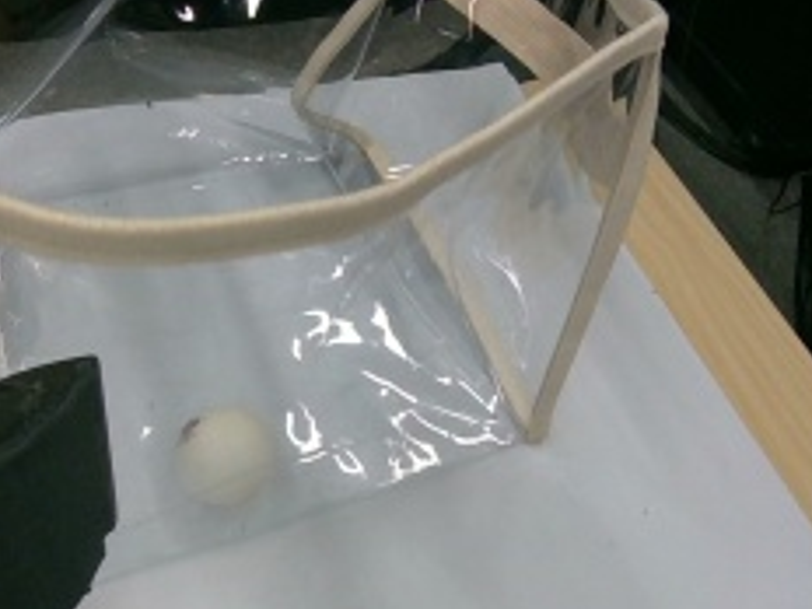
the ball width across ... 3.6 centimetres.
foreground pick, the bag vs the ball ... The bag.
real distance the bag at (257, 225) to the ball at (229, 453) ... 18.3 centimetres.
